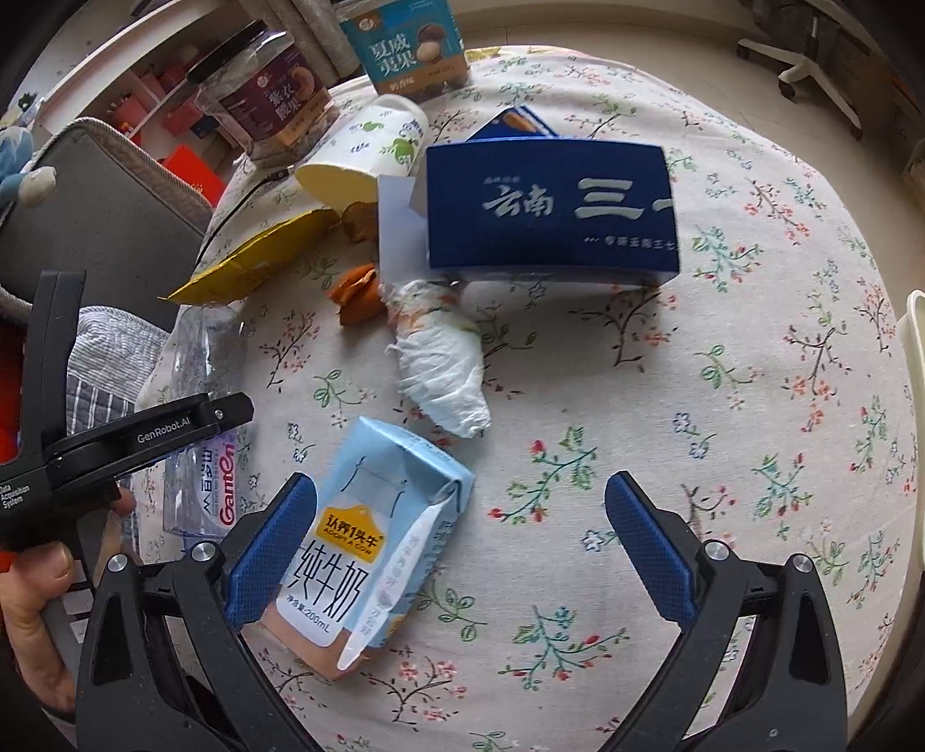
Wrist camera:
Question: Suppose a laser rangefinder on the camera measures both. Which reflection returns sooner, the crumpled tissue or the bottle @ (203, 375)?
Answer: the crumpled tissue

Question: To tow the bottle @ (203, 375) closer to the centre of the photo, which side of it should the rope be tied to, left or right?
Answer: right

Question: Rotate this picture by 180°. Which side is the crumpled tissue on relative to the bottle @ (203, 375), right or left?
Answer: left

Question: If the bottle @ (203, 375) and the crumpled tissue were lined up directly in front of the lens without changing how far each is from it, which would stay fully visible, the crumpled tissue or the bottle @ (203, 375)?
Answer: the crumpled tissue

